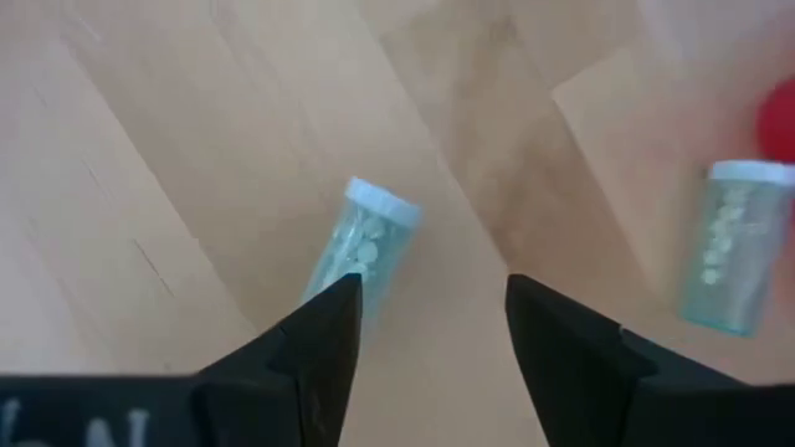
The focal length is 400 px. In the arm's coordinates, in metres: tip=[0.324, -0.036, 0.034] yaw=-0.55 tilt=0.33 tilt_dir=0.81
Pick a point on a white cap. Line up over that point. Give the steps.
White cap: pixel (381, 203)
Going straight down, the gripper lands at: (418, 267)
Gap right in the picture ~ -0.015 m
Gap up in the picture ~ 0.024 m
Picture right, in the arm's axes = (cos(yaw), sin(yaw)) = (cos(-0.55), sin(-0.55)) = (0.853, -0.523)
Picture up, in the arm's axes = (-sin(yaw), cos(yaw)) = (0.523, 0.853)
Move = gap right * picture right + gap up * picture up = -0.015 * (0.853, -0.523) + 0.024 * (0.523, 0.853) = (0.000, 0.028) m
Target = tip + move = (0.324, -0.036) + (0.000, 0.028) = (0.324, -0.008) m
Length of the move = sqrt(0.000**2 + 0.028**2) = 0.028 m
Lined up to begin with (within 0.02 m)? 0.028 >= 0.02, so no
